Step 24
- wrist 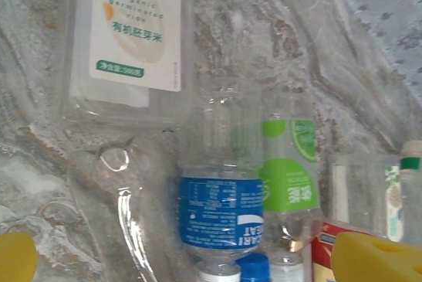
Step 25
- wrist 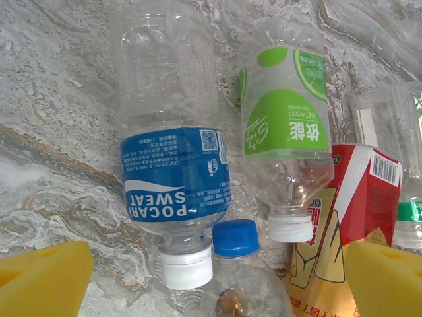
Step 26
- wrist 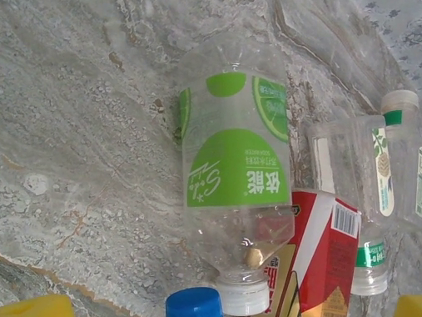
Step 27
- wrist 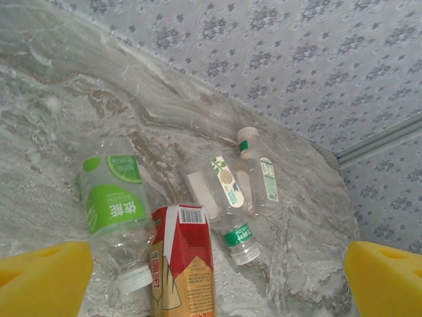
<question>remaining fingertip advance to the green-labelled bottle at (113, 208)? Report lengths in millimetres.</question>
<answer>137 mm</answer>
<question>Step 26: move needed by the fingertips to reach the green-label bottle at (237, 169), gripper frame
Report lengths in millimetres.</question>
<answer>3 mm to the right / 6 mm up / 94 mm forward</answer>
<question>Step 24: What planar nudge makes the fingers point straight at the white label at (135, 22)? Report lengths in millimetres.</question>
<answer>30 mm to the left / 54 mm up</answer>
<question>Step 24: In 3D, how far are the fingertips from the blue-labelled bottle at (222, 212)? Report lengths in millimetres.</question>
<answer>110 mm</answer>
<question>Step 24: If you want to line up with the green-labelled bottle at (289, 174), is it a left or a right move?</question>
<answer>Right</answer>
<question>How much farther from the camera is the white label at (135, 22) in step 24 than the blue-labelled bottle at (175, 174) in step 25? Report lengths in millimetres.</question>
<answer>56 mm</answer>
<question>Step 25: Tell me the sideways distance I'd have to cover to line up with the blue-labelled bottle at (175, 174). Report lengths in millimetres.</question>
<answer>22 mm to the left</answer>
